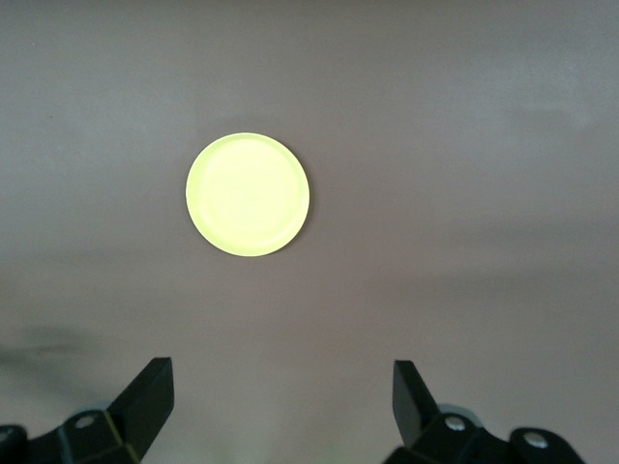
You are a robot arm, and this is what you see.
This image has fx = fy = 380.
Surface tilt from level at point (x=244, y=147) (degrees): 8
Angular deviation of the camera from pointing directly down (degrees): 11
